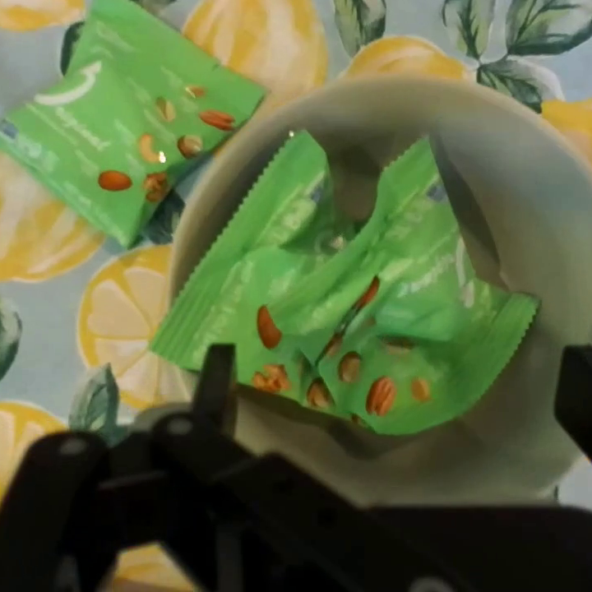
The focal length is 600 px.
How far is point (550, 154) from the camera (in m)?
0.185
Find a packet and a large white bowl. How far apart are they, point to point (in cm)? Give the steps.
Packet: at (115, 132), depth ≈ 25.2 cm
Large white bowl: at (532, 206), depth ≈ 20.5 cm
Offset across the image ≈ 15.9 cm
Depth offset = 25.2 − 20.5 = 4.7 cm
Distance = √(offset across the image² + depth offset²) = √(15.9² + 4.7²) = 16.6 cm
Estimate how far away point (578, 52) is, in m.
0.248
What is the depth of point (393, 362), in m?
0.205
